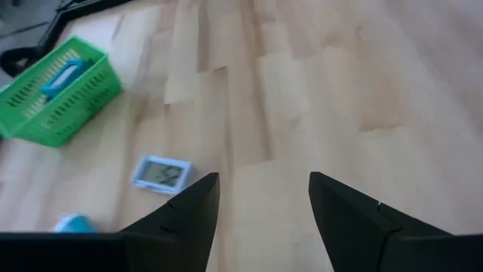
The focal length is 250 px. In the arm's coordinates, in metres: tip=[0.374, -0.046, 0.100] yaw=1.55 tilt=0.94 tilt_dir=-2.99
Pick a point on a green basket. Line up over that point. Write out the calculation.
Green basket: at (41, 122)
Where the gripper would land: (288, 233)
Offset right in the picture ≈ -0.282 m
Offset up in the picture ≈ 0.132 m
Picture right, in the arm's axes = (cos(yaw), sin(yaw)) = (cos(1.55), sin(1.55)) = (0.021, 1.000)
Picture up, in the arm's axes = (-sin(yaw), cos(yaw)) = (-1.000, 0.021)
Move = offset right · picture right + offset up · picture up = -0.282 · (0.021, 1.000) + 0.132 · (-1.000, 0.021) = (-0.138, -0.279) m
New position = tip + move = (0.374, -0.046) + (-0.138, -0.279) = (0.236, -0.325) m
Distance to move = √((-0.138)² + (-0.279)²) = 0.311 m
Lined up already (within 0.02 m)? 0.311 ≥ 0.02, so no
